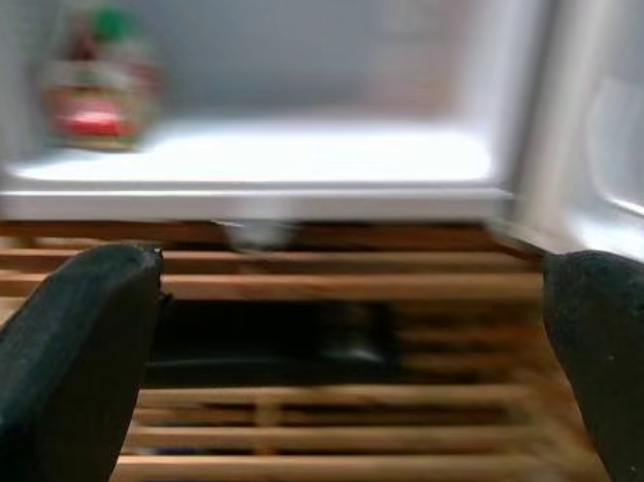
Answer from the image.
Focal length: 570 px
Operator: I'm checking: the point at (210, 270) further than 200 millimeters from the camera? (Y/N)
Robot: Y
Operator: What is the depth value of the point at (55, 412) (millimetres)?
Robot: 62
Operator: Who is nearer to the camera, the point at (627, 104) or the point at (425, 169)?
Robot: point at (627, 104)
Operator: Of the point at (103, 297) and the point at (639, 179), which is a longer way from the camera?
Robot: point at (639, 179)
Operator: Compute the depth of the point at (33, 41) in camera coordinates. I need it in millimetres.
Robot: 413
Operator: Next, the distance between the point at (639, 179) and the point at (55, 412). I need it in millimetres.
Robot: 268
